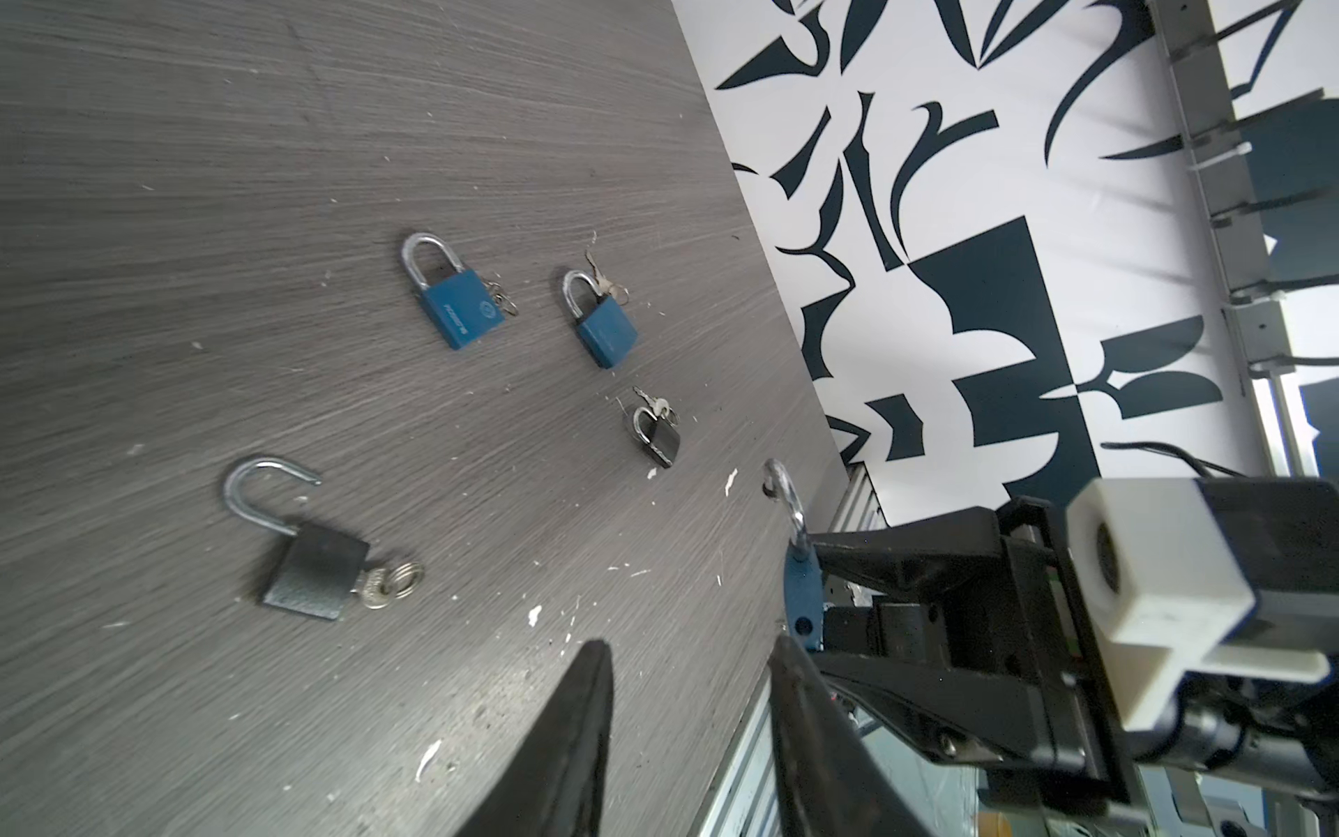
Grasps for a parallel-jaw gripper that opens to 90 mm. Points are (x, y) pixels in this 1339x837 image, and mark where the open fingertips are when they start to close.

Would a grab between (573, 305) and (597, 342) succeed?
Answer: No

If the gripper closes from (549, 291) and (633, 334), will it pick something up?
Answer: Yes

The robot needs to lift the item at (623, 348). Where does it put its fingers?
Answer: [[573, 365], [621, 301]]

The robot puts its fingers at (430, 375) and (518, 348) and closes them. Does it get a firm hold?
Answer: No

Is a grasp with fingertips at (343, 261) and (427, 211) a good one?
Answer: No

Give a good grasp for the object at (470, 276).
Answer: [[407, 324], [476, 266]]

